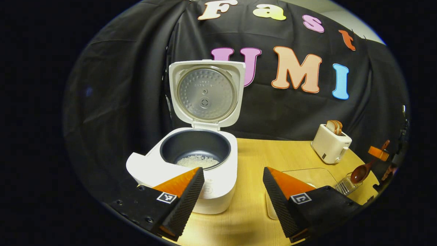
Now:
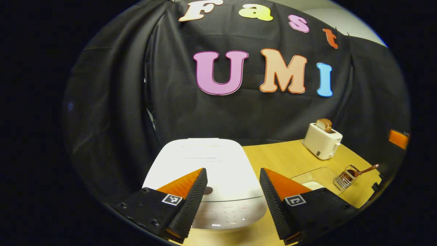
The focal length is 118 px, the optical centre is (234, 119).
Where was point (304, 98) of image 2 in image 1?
[318, 98]
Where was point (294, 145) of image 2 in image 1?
[302, 145]
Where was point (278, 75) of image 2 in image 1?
[291, 73]
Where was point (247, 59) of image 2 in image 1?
[260, 56]
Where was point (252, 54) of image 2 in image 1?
[265, 52]
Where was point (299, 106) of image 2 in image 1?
[312, 106]
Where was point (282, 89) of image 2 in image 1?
[295, 86]
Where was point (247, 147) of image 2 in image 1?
[251, 141]
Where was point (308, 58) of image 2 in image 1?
[323, 58]
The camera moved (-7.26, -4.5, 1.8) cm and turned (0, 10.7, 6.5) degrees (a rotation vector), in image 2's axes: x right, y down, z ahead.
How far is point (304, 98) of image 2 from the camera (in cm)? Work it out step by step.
Same point in image 1: (318, 98)
Lens distortion: too large to triangulate
Depth ≈ 65.6 cm
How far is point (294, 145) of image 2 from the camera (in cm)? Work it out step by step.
Same point in image 1: (302, 145)
Lens distortion: too large to triangulate
Depth ≈ 64.7 cm
